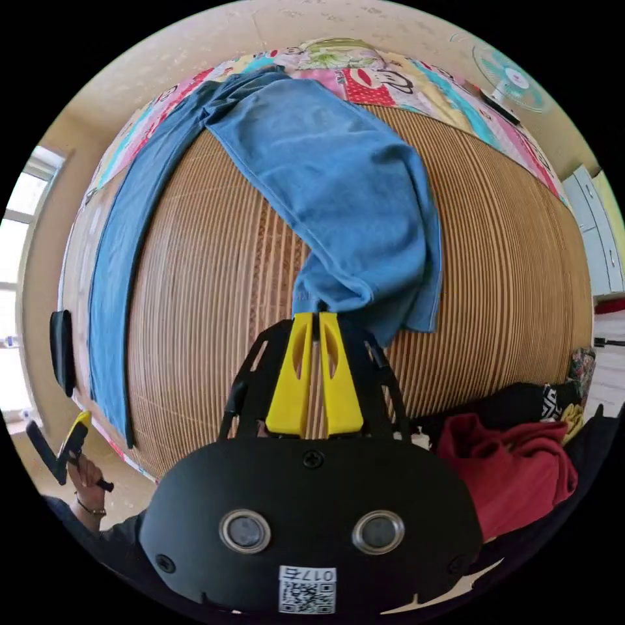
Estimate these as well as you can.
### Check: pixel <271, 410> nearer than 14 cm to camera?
Yep

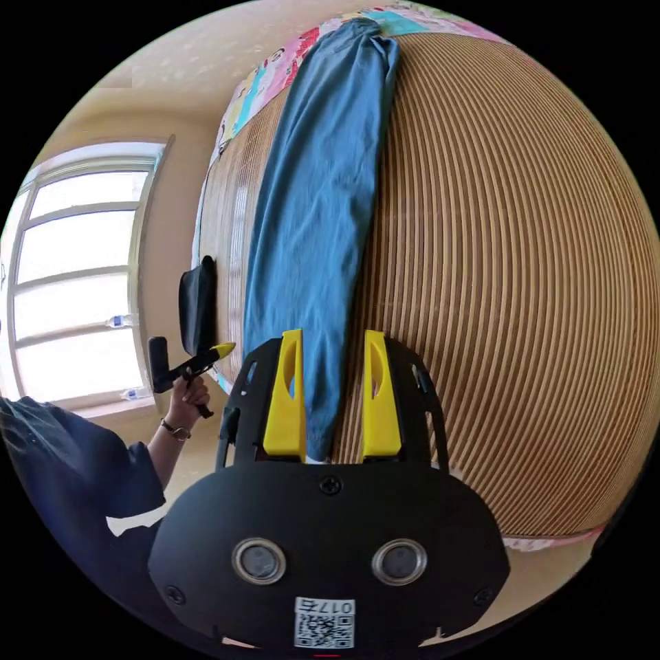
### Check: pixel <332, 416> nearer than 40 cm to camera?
Yep

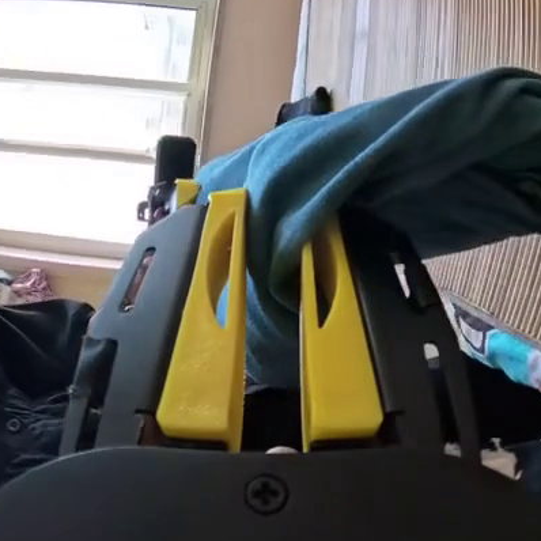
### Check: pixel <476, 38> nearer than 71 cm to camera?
Yep

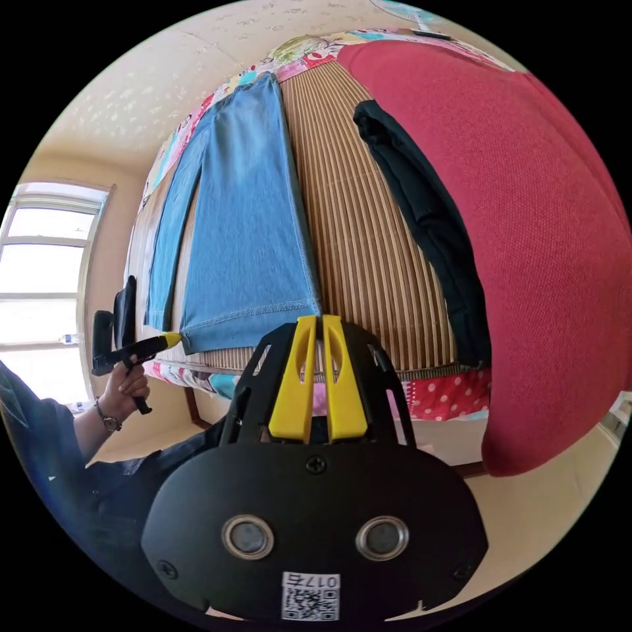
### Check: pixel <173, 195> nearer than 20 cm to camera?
Nope

